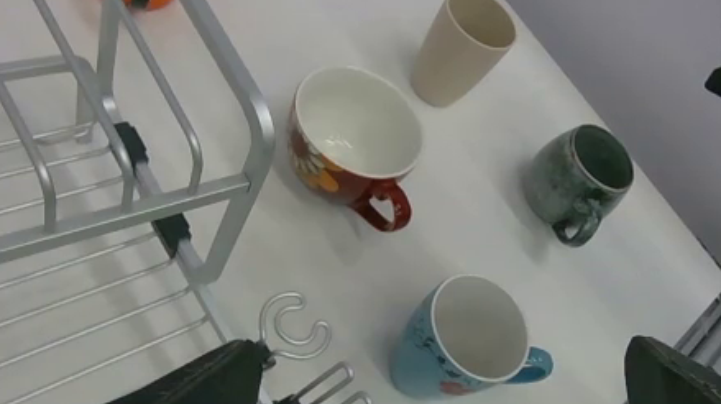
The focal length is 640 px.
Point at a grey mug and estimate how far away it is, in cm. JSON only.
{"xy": [582, 173], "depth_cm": 60.8}
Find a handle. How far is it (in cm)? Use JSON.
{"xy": [537, 365], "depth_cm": 48.8}
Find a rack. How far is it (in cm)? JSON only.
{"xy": [56, 278], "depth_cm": 43.4}
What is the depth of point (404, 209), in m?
0.51
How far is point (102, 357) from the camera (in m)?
0.43
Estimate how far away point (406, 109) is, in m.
0.55
